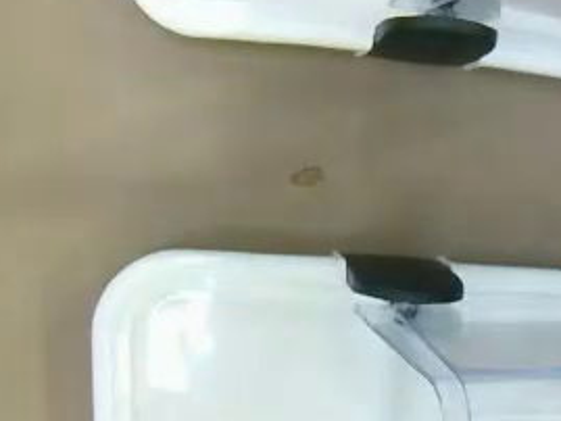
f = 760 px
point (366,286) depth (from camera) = 34.2 centimetres
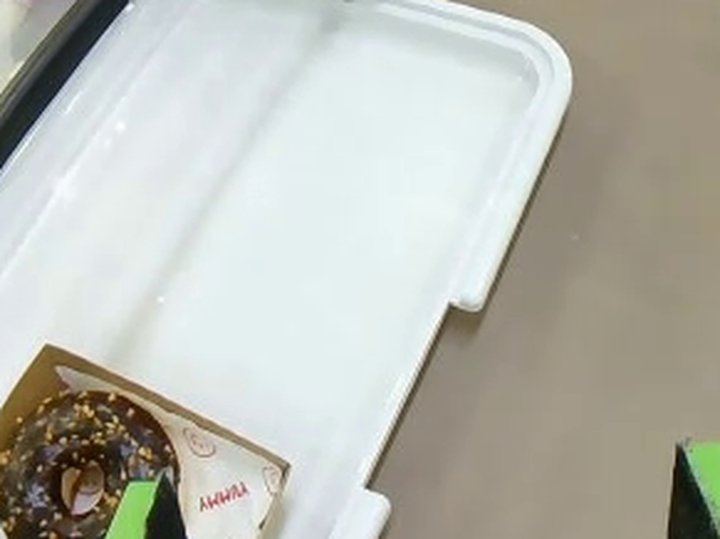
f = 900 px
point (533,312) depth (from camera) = 44.5 centimetres
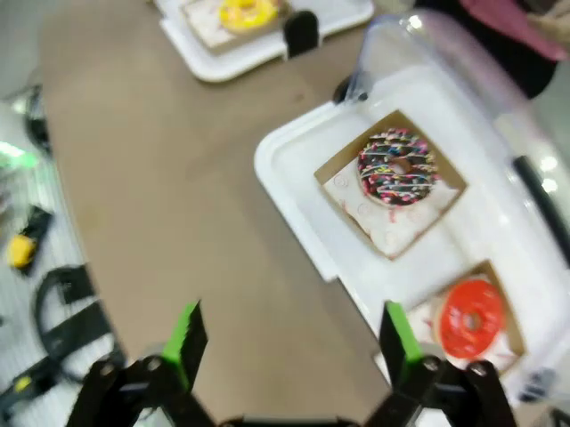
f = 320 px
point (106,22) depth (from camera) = 46.6 centimetres
